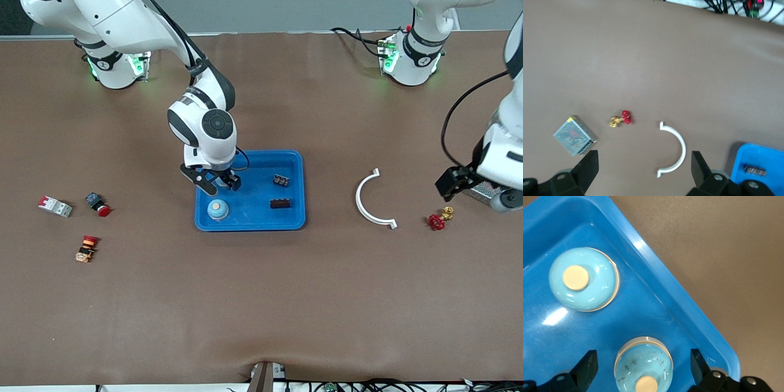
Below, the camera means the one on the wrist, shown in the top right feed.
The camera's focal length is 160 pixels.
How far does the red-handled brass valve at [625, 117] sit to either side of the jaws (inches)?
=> 3.6in to the left.
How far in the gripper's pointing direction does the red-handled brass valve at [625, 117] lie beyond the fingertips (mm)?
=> Around 377mm.
